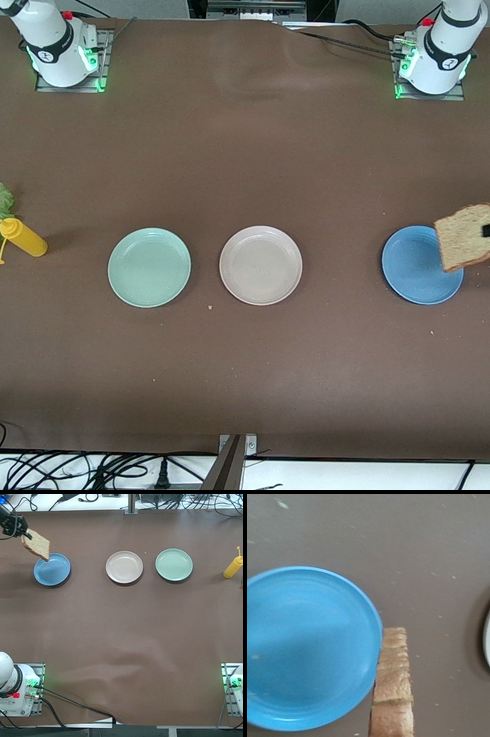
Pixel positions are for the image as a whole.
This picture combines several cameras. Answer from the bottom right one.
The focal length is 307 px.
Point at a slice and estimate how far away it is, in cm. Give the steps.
Pixel: (392, 715)
Edge pixels: (368, 723), (413, 723)
Size in the image = 413 - 368 = 45 px
Actual size ≈ 1.8 cm
Distance = focal length · actual size / size in the image = 307 · 1.8 / 45 = 12.3 cm
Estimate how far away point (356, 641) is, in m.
0.401
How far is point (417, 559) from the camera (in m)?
0.432
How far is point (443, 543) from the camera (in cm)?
44.6
